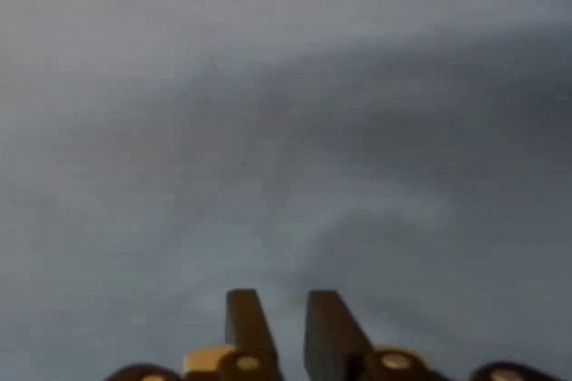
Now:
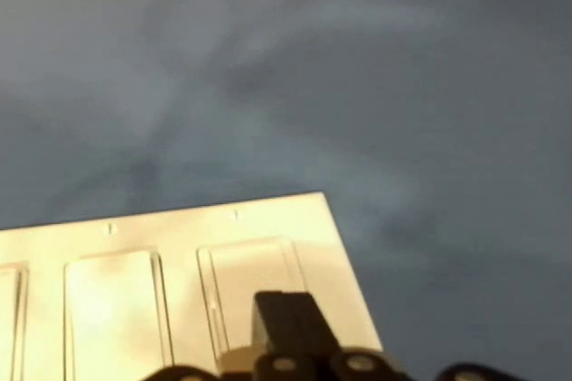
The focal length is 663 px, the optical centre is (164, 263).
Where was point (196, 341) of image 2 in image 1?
out of view
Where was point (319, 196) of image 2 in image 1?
out of view
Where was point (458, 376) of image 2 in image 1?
on the gripper
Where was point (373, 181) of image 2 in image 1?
out of view
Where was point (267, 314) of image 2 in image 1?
on the gripper
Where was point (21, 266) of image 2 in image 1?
out of view
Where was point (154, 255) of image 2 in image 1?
out of view
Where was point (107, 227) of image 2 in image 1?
out of view
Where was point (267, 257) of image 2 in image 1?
out of view
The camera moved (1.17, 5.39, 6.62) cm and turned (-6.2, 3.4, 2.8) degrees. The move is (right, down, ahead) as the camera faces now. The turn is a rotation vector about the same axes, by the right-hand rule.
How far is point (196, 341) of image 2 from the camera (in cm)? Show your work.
Same point in image 1: out of view, so can't triangulate
Depth by eye ≈ 20.7 cm
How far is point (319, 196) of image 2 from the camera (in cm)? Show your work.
Same point in image 1: out of view, so can't triangulate
Depth by eye ≈ 25.1 cm
